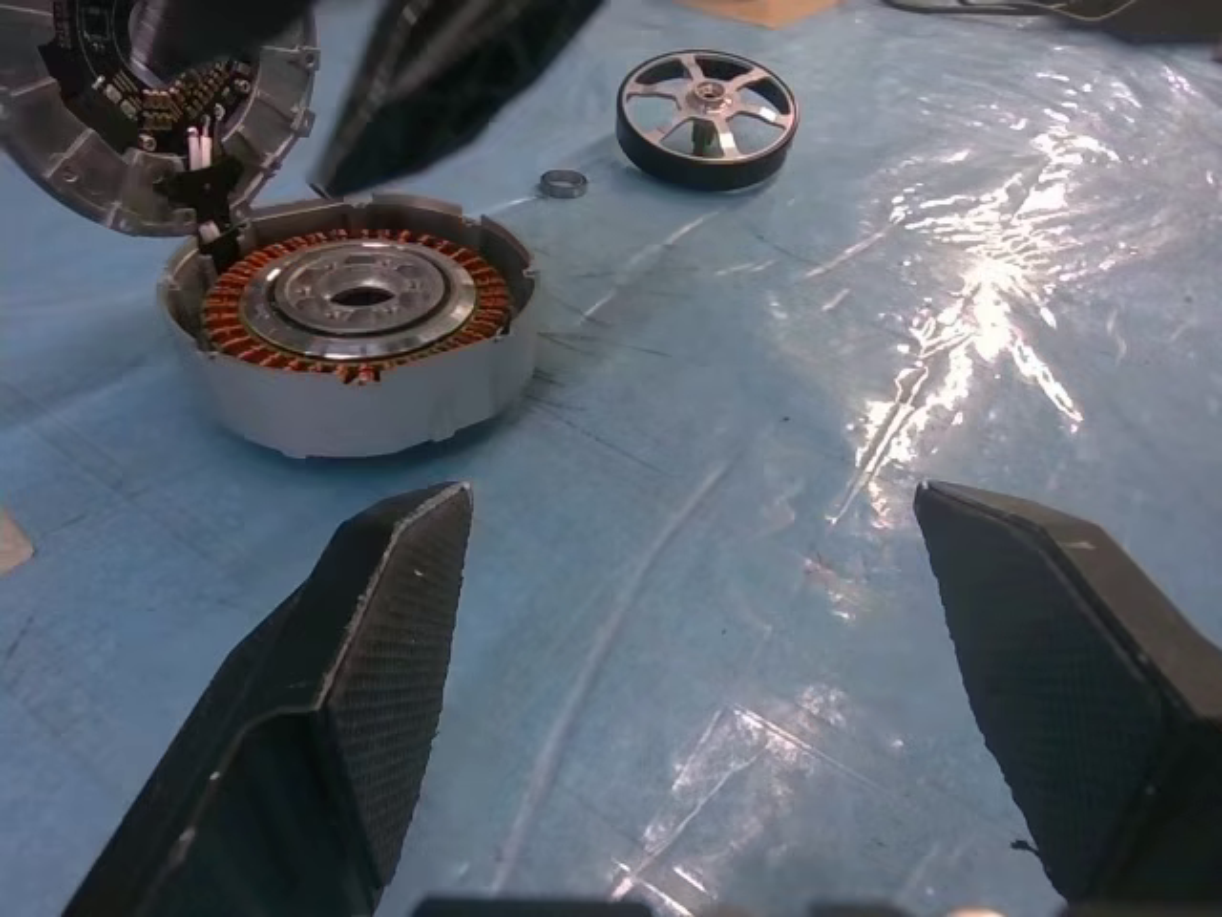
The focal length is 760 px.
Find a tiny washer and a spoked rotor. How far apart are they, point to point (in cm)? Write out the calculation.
Tiny washer: at (562, 184), depth: about 31.8 cm
Spoked rotor: at (709, 119), depth: about 33.0 cm
Difference across the image: about 7.2 cm
Depth difference = 33.0 - 31.8 = 1.2 cm
Distance = sqrt(difference across the image^2 + depth difference^2) = sqrt(7.2^2 + 1.2^2) = 7.3 cm
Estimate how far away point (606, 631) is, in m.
0.165
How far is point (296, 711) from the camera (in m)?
0.060
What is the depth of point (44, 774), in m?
0.132
